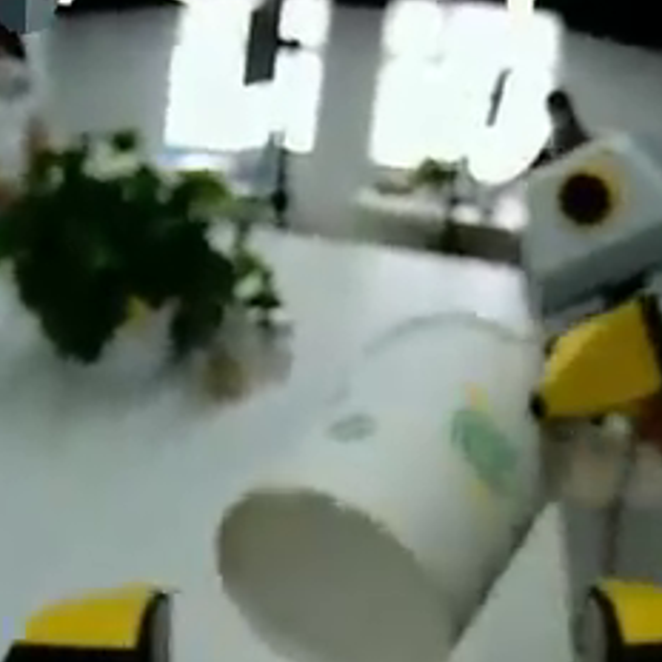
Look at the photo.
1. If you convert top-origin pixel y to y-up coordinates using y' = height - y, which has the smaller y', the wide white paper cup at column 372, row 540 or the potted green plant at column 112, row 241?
the wide white paper cup
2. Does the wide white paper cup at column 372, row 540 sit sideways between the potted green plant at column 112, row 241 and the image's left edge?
no
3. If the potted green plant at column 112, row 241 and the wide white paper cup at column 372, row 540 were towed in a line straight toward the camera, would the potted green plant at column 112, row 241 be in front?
no
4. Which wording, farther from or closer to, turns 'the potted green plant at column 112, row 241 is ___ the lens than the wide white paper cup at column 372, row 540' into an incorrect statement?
closer to
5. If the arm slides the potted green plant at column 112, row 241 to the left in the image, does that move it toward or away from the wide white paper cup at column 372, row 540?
away from
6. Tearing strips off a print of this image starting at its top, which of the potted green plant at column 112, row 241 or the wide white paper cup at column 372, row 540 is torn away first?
the potted green plant
